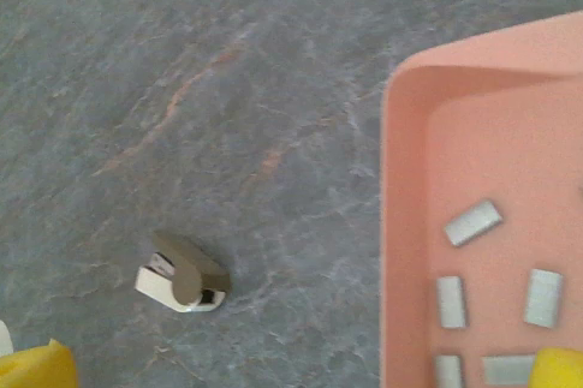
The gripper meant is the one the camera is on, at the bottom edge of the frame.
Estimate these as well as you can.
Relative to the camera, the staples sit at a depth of 0.20 m.
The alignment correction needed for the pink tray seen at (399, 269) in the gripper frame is 0.04 m right and 0.05 m down.
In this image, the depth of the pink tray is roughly 0.21 m.
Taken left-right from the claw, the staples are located 0.10 m right.
